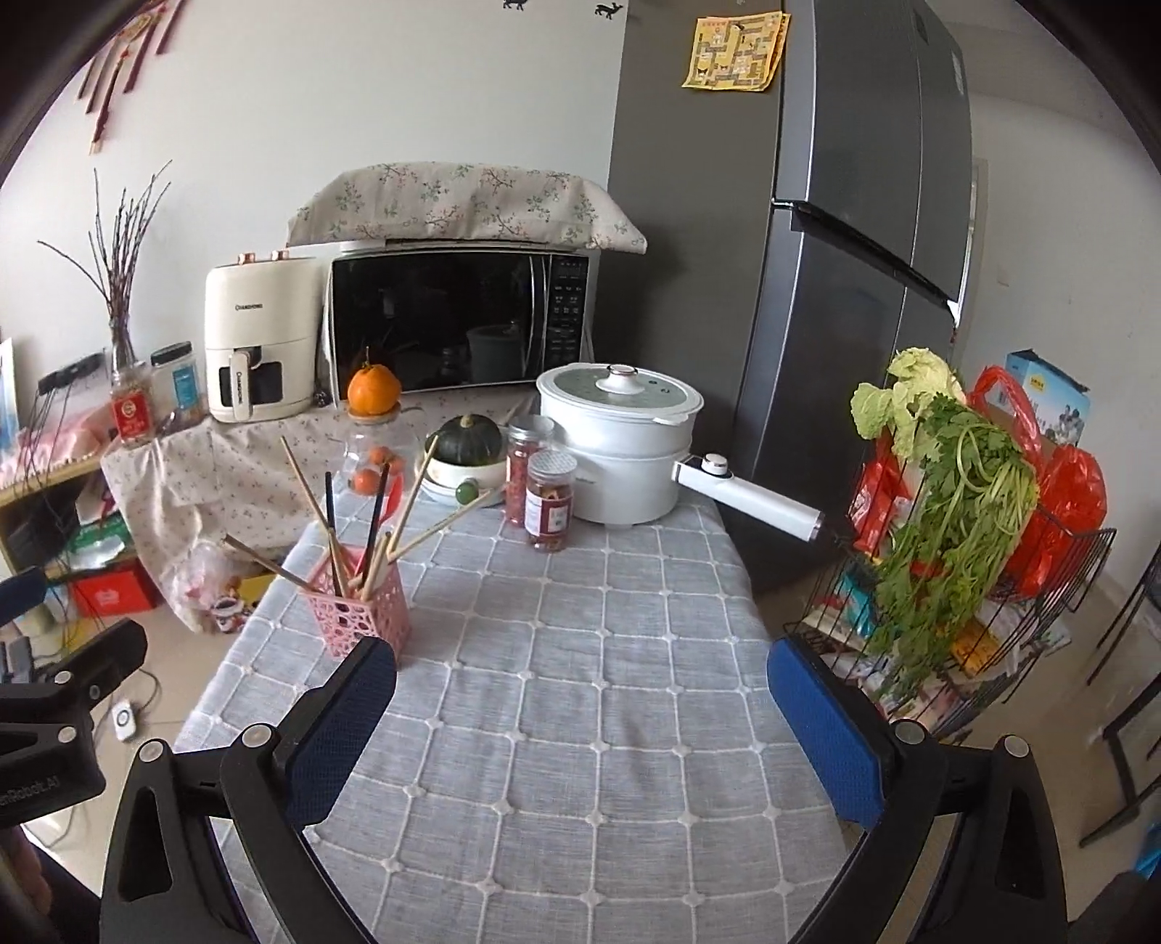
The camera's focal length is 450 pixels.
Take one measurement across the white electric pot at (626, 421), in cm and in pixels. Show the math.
Physical size ~ 21.8 cm
Edges: (589, 521), (626, 366)
Size in pixels = sqrt((626 - 589)**2 + (521 - 366)**2) = 159 px
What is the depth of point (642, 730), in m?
0.360
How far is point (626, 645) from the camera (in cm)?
44.8
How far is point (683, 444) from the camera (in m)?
0.587
